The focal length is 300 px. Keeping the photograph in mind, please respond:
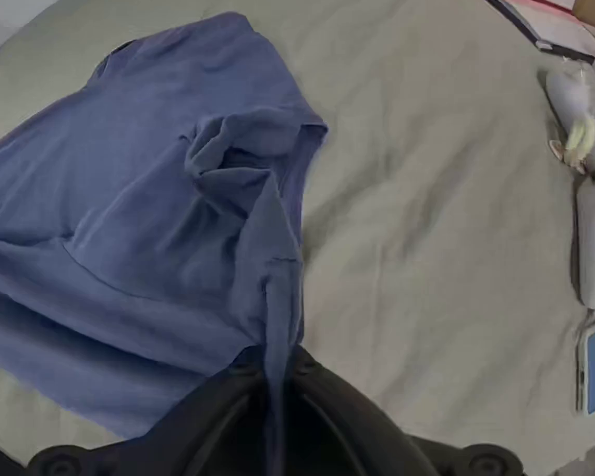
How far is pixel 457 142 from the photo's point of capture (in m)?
0.215

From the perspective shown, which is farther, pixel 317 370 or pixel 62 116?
pixel 62 116

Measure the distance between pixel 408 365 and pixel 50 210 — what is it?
33.5cm

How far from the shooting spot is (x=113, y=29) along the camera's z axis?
33.9cm

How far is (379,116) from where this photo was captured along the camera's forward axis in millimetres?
227

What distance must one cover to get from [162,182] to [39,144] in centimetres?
22.1

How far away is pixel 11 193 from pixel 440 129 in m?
0.457

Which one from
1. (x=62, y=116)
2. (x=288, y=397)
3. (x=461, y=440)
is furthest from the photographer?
(x=62, y=116)

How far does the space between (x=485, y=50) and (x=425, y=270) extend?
0.275m

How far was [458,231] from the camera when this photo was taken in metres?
0.193

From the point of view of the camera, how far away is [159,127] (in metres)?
0.236

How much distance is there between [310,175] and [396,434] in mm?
182

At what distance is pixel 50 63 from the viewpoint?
13.66 inches

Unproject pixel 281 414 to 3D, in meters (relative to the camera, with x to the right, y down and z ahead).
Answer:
(-0.004, 0.058, 0.086)

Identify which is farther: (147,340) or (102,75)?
(102,75)

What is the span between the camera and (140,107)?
0.249 metres

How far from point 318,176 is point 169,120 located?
14.6 centimetres

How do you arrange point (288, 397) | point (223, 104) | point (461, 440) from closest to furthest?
point (288, 397)
point (461, 440)
point (223, 104)

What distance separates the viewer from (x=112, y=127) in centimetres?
24.5

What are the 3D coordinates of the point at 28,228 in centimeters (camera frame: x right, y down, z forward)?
(-27.2, -0.8, 21.7)

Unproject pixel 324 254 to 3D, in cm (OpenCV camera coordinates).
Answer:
(1.8, 1.1, 19.6)

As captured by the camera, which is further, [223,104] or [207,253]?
[223,104]

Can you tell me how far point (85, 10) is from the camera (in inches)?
16.43
